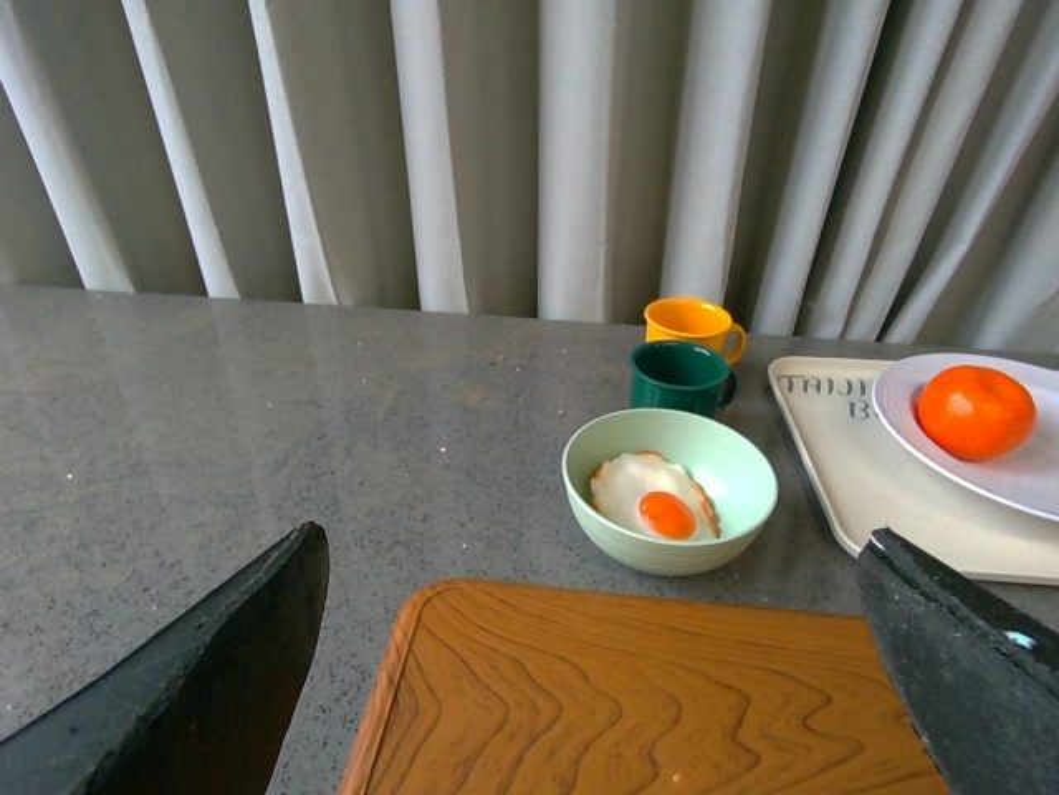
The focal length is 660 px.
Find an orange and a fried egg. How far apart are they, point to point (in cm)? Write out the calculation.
Orange: at (977, 413), depth ≈ 46.8 cm
Fried egg: at (646, 492), depth ≈ 42.3 cm
Difference across the image ≈ 25.0 cm
Depth difference = 46.8 - 42.3 = 4.5 cm
Total distance = √(difference across the image² + depth difference²) = √(25.0² + 4.5²) = 25.4 cm
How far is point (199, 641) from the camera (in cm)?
7.1
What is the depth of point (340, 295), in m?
0.71
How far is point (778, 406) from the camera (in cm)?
56.2
